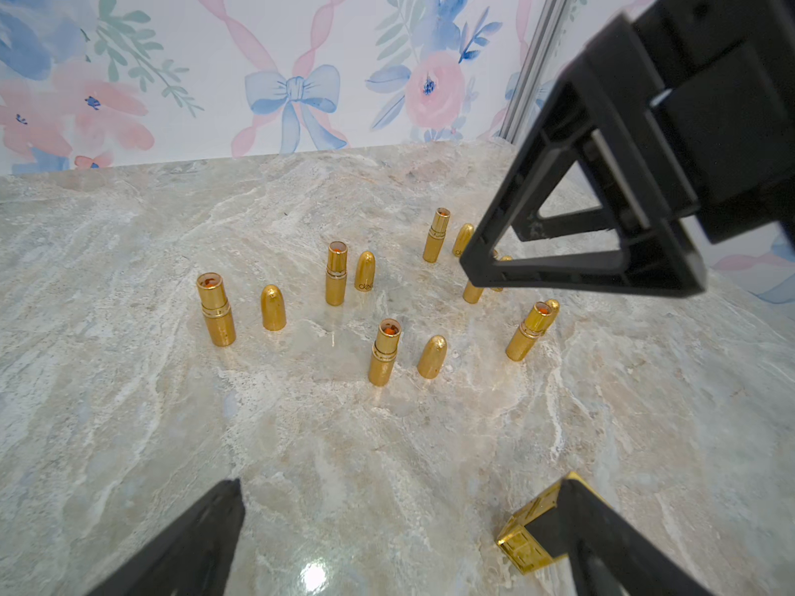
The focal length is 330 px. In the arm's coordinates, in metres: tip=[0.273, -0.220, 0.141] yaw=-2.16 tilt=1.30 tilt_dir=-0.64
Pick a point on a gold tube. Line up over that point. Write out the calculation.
Gold tube: pixel (216, 309)
Going straight down, the gripper lands at: (360, 586)
Offset right in the picture ≈ -0.122 m
Offset up in the picture ≈ 0.141 m
Picture right, in the arm's axes = (cos(yaw), sin(yaw)) = (cos(-2.16), sin(-2.16)) = (-0.556, -0.831)
Picture up, in the arm's axes = (-sin(yaw), cos(yaw)) = (0.831, -0.556)
Move = offset right * picture right + offset up * picture up = -0.122 * (-0.556, -0.831) + 0.141 * (0.831, -0.556) = (0.185, 0.023) m
Target = tip + move = (0.273, -0.220) + (0.185, 0.023) = (0.458, -0.197) m
Distance to move = sqrt(0.185^2 + 0.023^2) = 0.186 m
Already lined up (within 0.02 m)? 0.186 >= 0.02, so no
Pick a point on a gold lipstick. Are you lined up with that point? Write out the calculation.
Gold lipstick: pixel (336, 274)
Going straight down, the gripper lands at: (360, 586)
Offset right in the picture ≈ -0.044 m
Offset up in the picture ≈ 0.202 m
Picture right, in the arm's axes = (cos(yaw), sin(yaw)) = (cos(-2.16), sin(-2.16)) = (-0.556, -0.831)
Picture up, in the arm's axes = (-sin(yaw), cos(yaw)) = (0.831, -0.556)
Move = offset right * picture right + offset up * picture up = -0.044 * (-0.556, -0.831) + 0.202 * (0.831, -0.556) = (0.192, -0.076) m
Target = tip + move = (0.273, -0.220) + (0.192, -0.076) = (0.465, -0.296) m
Distance to move = sqrt(0.192^2 + (-0.076)^2) = 0.206 m
Lined up (within 0.02 m)? 0.206 >= 0.02, so no
